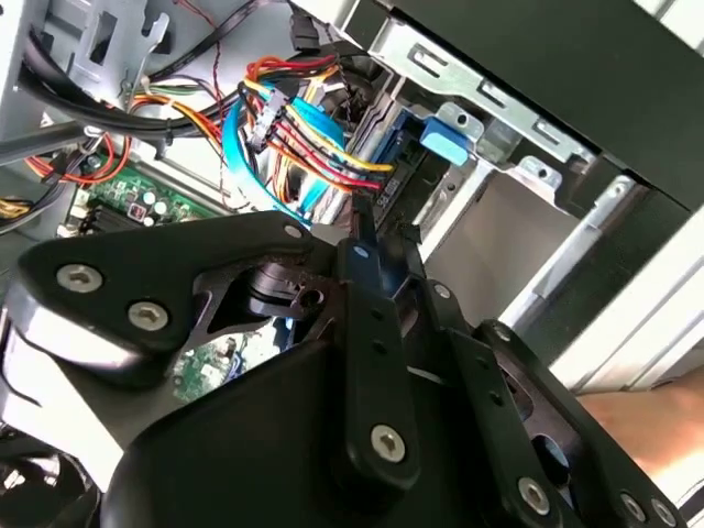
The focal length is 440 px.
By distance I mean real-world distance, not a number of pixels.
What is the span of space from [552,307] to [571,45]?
90 millimetres

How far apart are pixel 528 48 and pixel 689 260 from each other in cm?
31.8

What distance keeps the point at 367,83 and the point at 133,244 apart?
194 mm

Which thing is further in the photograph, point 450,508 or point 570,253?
point 570,253

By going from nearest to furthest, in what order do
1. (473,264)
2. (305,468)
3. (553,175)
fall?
(305,468) < (553,175) < (473,264)

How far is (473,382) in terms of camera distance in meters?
0.087

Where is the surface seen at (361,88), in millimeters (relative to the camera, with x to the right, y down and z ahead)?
(6, -98, 245)

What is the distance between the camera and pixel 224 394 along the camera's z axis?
0.069 m

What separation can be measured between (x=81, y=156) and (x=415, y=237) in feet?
0.795

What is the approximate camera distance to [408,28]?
129 mm

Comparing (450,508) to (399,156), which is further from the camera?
(399,156)

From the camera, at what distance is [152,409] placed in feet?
0.222

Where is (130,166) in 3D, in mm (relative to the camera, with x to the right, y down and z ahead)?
(-156, -68, 307)

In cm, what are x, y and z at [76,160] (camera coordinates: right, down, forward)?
(-17.8, -6.6, 28.0)

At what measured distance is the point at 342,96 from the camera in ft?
0.890

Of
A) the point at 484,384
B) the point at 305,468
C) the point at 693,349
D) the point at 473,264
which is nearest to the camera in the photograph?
the point at 305,468

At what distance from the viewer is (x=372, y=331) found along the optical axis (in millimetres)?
87

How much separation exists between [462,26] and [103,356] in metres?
0.123

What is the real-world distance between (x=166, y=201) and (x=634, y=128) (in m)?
0.277

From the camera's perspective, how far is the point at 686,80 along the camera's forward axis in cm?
13.1

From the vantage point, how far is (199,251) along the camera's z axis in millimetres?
89

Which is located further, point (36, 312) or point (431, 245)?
point (431, 245)

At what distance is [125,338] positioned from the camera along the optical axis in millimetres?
65
